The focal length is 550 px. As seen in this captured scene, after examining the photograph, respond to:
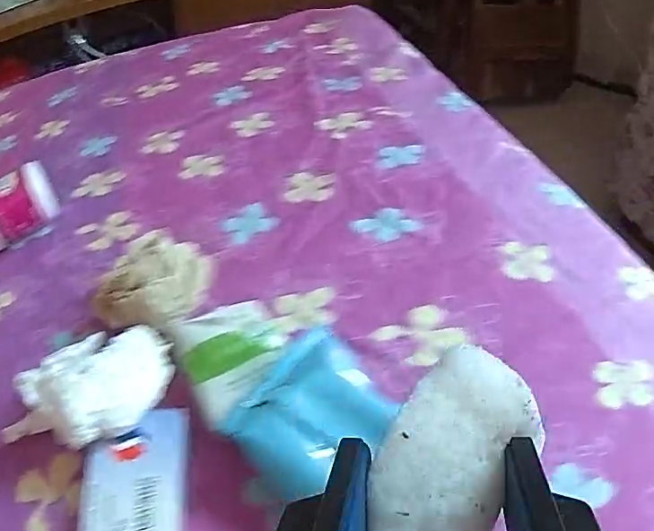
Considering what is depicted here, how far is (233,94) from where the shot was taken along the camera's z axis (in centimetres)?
53.7

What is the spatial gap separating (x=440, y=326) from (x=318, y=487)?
128 millimetres

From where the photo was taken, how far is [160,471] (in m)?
0.225

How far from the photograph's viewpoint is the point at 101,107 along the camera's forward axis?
542 millimetres

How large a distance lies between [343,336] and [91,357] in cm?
13.5

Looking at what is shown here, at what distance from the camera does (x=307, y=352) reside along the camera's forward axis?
0.826 ft

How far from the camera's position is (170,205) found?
39.9 cm

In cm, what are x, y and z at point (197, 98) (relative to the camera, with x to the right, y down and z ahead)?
(-13.6, -17.0, 53.6)

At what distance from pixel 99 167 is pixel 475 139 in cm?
32.9

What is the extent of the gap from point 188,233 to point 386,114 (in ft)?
0.724

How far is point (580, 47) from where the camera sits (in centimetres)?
147.0

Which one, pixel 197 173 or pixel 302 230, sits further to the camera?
pixel 197 173

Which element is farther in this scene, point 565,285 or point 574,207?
point 574,207

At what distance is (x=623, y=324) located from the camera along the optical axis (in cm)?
29.7

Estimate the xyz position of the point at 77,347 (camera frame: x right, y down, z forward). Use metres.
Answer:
(-0.136, 0.041, 0.274)

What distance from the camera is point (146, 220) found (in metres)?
0.388

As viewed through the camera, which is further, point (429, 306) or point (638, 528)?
point (429, 306)

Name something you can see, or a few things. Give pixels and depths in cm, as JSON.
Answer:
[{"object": "magenta label", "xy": [20, 208], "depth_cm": 35.5}, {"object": "chunky white foam block", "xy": [454, 474], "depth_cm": 11.3}, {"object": "green-and-white tube", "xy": [230, 344], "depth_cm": 27.5}, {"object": "long white printed receipt", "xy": [131, 524], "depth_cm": 20.5}]
